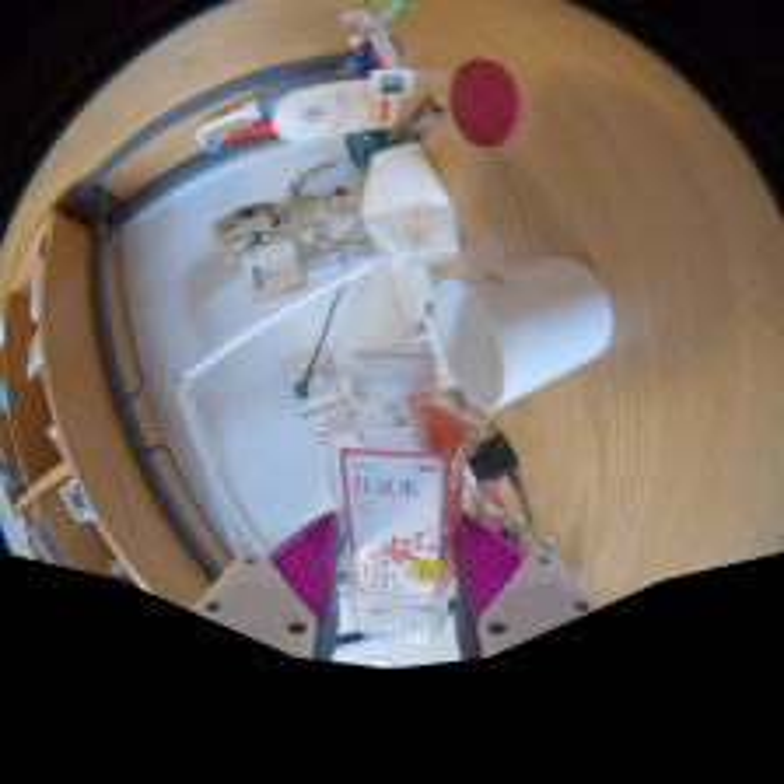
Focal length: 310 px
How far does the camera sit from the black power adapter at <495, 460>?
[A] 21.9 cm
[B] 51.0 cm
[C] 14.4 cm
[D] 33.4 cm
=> [D] 33.4 cm
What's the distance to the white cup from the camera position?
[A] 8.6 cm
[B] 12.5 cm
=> [B] 12.5 cm
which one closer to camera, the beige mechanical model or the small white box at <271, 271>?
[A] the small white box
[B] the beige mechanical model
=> [B] the beige mechanical model
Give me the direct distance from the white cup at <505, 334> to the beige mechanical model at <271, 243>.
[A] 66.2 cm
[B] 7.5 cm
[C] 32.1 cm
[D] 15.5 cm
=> [C] 32.1 cm
